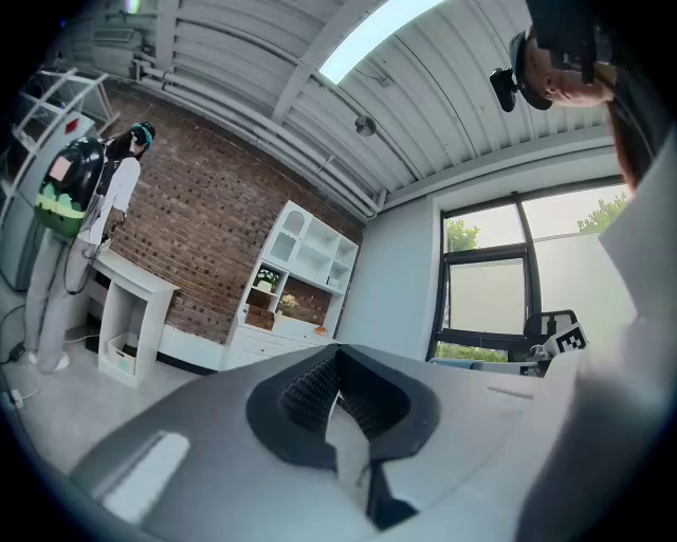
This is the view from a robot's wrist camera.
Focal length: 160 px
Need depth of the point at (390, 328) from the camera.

Around 160.4 centimetres.

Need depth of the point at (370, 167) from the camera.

Around 199.0 centimetres.

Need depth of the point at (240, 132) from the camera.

Around 145.8 centimetres.

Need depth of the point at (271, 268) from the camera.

Around 146.9 centimetres.

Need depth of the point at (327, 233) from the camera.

Around 189.7 centimetres.

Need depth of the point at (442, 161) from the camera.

Around 155.5 centimetres.

